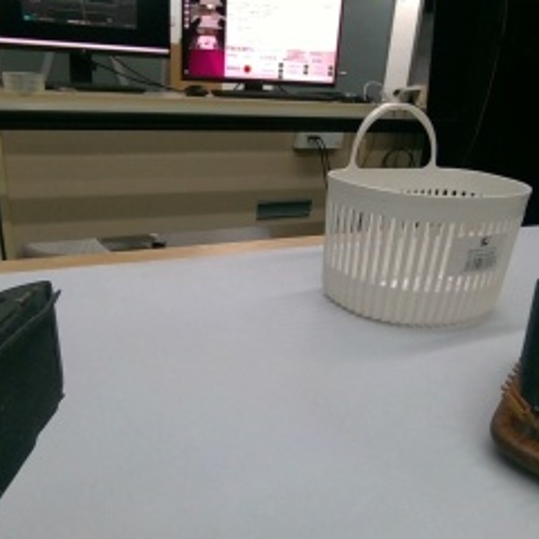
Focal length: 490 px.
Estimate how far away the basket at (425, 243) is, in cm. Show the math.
Actual size: about 14.2 cm
Opposite edges: (328, 192), (512, 248)
Size in pixels = sqrt((512 - 328)^2 + (248 - 192)^2) = 192 px
Distance = focal length * actual size / size in pixels = 490 * 14.2 / 192 = 36.2 cm
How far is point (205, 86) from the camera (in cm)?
178.1
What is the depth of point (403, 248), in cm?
33.7
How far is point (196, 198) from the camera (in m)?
1.574
